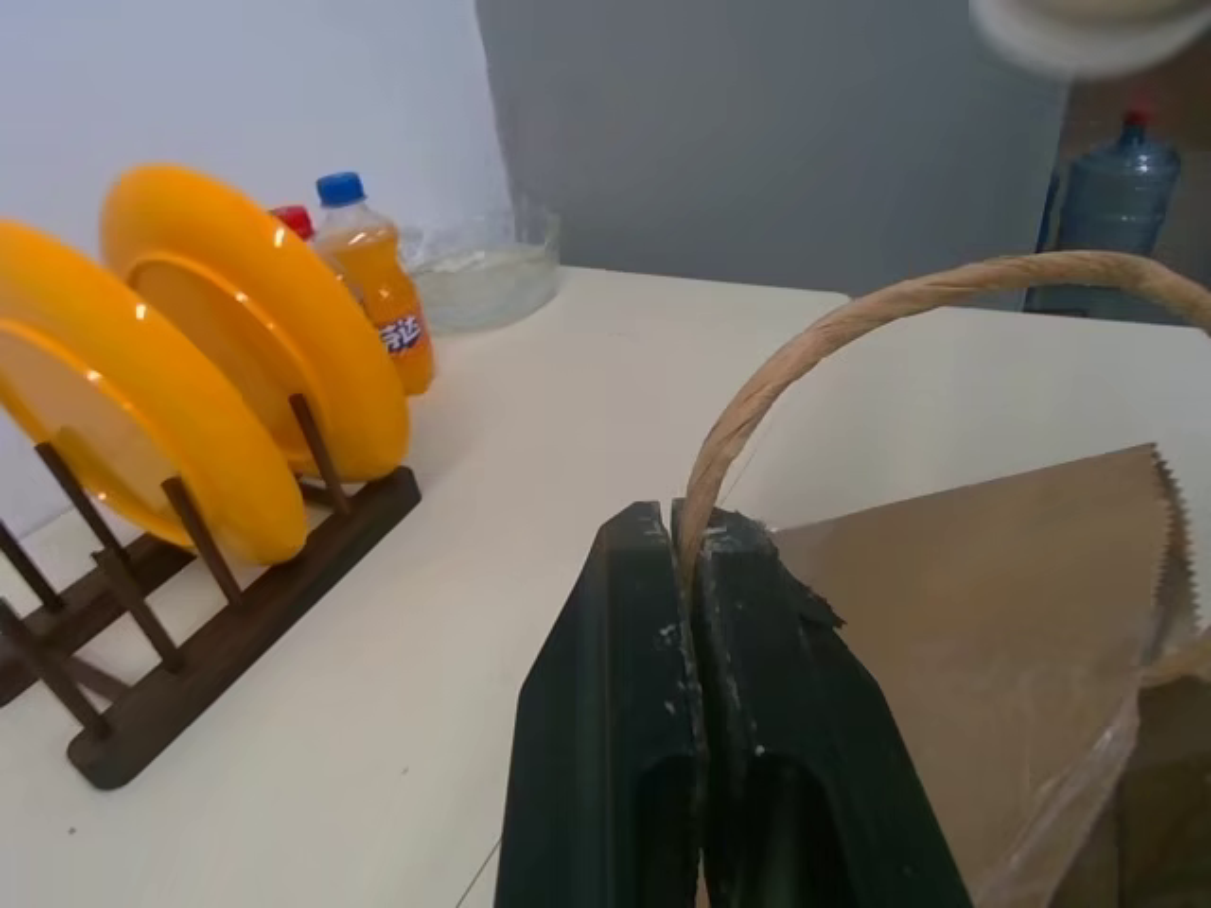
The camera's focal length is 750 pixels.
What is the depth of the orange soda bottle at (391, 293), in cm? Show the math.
Actual span ≈ 14.3 cm
Edges: (320, 181), (433, 360)
Span in pixels = √((433 − 320)² + (360 − 181)²) = 212 px
Depth = focal length × actual span / span in pixels = 750 × 14.3 / 212 = 50.6 cm
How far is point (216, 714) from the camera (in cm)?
32.7
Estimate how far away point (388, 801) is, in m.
0.279
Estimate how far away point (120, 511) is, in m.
0.386
